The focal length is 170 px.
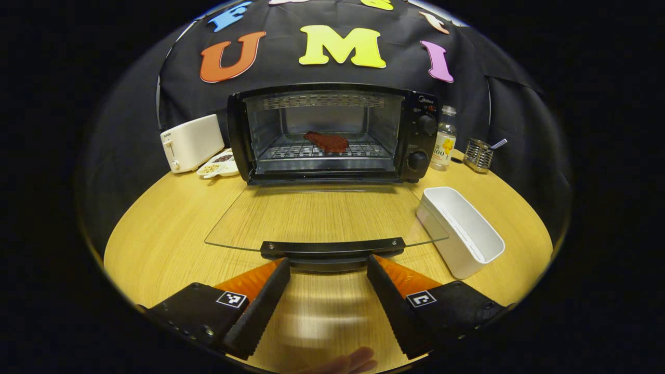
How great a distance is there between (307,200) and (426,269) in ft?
0.654

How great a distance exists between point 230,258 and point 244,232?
0.047 metres

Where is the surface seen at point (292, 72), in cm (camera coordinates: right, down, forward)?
(-13.1, -46.0, 42.6)

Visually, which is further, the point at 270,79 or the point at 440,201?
the point at 270,79

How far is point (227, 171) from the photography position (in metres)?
0.316

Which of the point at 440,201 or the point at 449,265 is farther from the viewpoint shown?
the point at 440,201

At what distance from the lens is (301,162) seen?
0.913 feet

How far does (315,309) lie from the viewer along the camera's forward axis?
0.113 metres

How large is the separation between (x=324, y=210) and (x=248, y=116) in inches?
7.90

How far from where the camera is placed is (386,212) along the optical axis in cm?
22.7

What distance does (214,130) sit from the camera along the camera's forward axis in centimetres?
41.6

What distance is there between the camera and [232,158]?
1.250 ft

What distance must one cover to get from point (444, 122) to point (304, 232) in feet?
1.261

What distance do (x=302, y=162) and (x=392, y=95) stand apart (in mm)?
192

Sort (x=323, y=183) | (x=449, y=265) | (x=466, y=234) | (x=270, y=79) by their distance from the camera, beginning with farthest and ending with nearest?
(x=270, y=79)
(x=323, y=183)
(x=466, y=234)
(x=449, y=265)

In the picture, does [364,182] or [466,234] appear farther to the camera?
[364,182]

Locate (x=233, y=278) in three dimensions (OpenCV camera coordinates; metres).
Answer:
(-0.072, 0.075, 0.091)

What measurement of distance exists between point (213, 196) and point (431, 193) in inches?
14.98

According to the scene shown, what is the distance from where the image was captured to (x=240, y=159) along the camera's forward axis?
9.48 inches

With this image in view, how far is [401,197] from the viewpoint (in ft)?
0.846

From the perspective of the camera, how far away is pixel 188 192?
0.273 m

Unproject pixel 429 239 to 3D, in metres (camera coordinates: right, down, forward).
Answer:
(0.127, 0.071, 0.177)

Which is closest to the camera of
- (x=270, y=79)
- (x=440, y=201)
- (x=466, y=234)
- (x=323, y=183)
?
(x=466, y=234)
